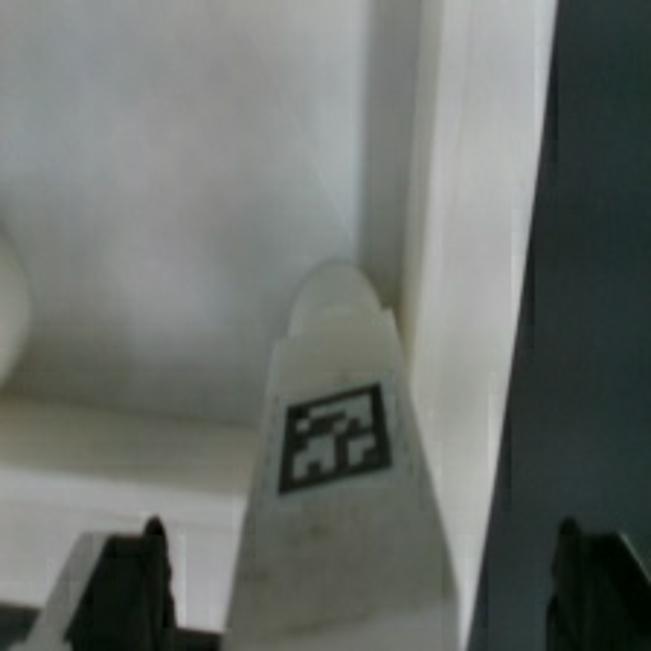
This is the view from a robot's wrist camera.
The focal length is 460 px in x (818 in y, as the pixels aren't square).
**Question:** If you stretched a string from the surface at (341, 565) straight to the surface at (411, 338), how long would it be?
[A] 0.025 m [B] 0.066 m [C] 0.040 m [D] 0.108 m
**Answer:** B

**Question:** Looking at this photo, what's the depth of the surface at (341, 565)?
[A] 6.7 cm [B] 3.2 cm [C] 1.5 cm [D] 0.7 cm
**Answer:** A

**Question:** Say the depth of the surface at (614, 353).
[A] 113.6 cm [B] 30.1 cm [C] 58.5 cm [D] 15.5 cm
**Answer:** D

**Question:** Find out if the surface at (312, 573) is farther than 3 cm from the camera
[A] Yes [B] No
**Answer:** A

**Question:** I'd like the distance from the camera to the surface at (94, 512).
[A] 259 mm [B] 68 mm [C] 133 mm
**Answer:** C

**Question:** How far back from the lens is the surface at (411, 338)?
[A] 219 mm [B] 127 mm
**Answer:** B

